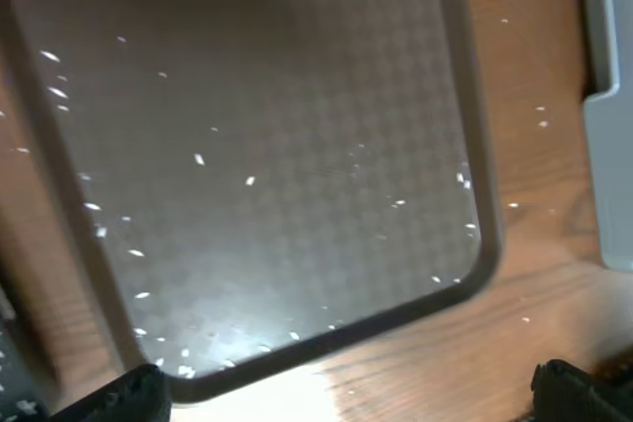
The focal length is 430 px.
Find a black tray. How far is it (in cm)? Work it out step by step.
Position in the image: (259, 129)
Opposite edges: (60, 205), (487, 143)
Span in pixels = √((487 − 60)² + (205 − 143)²) = 431 px
True span ≈ 31.1 cm
Distance = focal length × true span / span in pixels = 430 × 31.1 / 431 = 31.0 cm
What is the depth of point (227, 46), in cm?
27.5
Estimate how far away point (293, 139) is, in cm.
29.7
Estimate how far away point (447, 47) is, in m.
0.33
